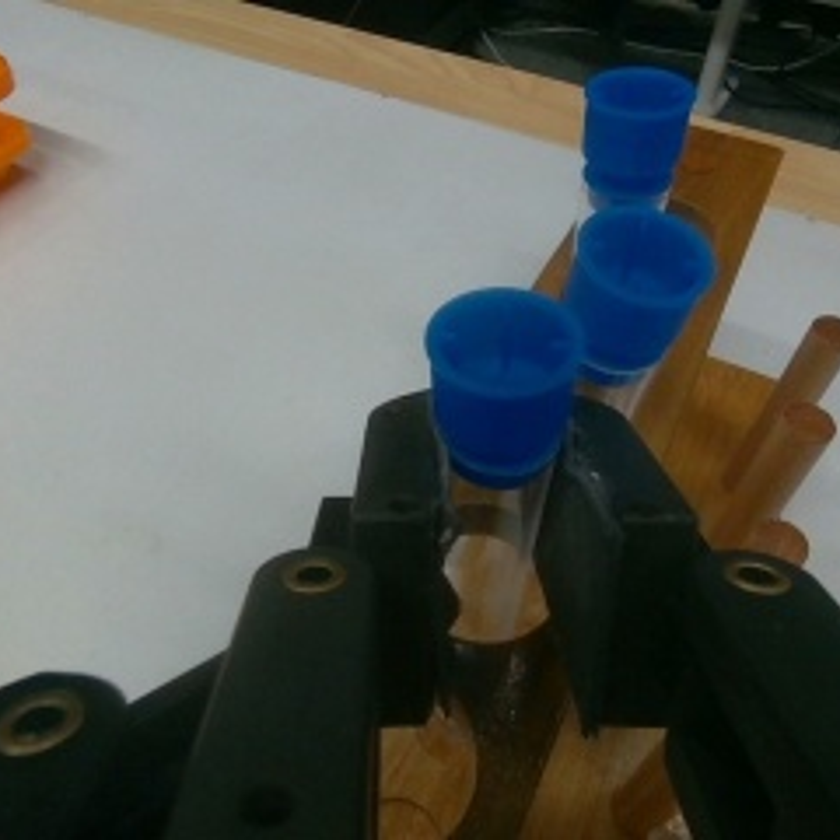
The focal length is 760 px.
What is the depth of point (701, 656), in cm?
6.8
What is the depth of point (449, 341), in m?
0.077
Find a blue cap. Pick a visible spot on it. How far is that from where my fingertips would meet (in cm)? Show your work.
Where the fingertips would meet: pixel (474, 478), depth ≈ 11.2 cm
Blue cap: pixel (502, 330), depth ≈ 7.8 cm
Forward = object depth - fingertip depth = 7.8 - 11.2 = -3.4 cm
Right of the fingertips ≈ 0.0 cm
Down from the fingertips ≈ -1.8 cm
Total distance = √(forward² + right² + down²) = √((-3.4)² + 0.0² + (-1.8)²) = 3.8 cm
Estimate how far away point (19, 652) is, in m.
0.187
